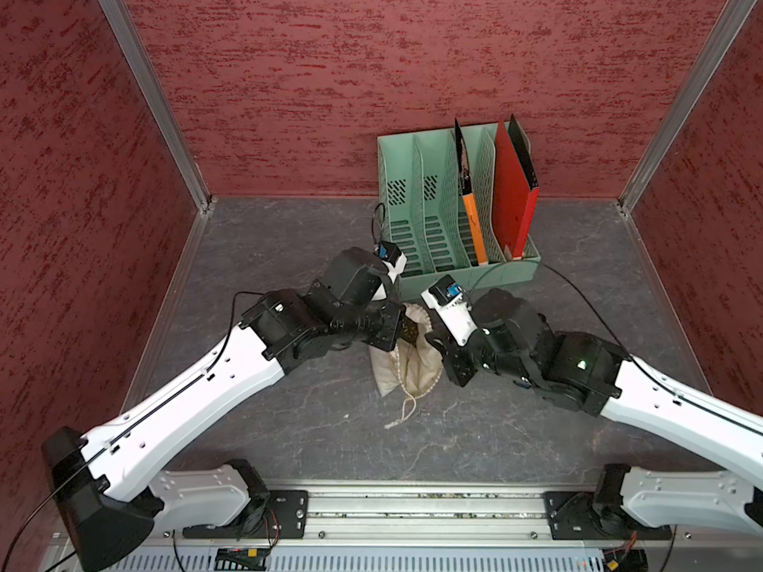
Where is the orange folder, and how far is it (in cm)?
(461, 148), 90.7 cm
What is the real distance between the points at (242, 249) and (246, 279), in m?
0.102
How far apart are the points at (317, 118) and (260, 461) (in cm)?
74.3
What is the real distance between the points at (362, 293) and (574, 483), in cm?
58.2
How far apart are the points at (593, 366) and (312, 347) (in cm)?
31.0
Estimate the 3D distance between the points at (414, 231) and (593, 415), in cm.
70.7
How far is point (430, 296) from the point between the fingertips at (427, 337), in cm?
12.1
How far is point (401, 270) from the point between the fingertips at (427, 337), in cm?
13.1
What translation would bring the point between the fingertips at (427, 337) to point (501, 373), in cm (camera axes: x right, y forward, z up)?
8.6, -13.9, -1.5
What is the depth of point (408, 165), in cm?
105.0
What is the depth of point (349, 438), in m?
0.840
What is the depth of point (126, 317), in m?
0.940
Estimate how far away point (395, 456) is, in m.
0.820
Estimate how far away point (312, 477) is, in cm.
79.3
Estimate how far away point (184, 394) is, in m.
0.432
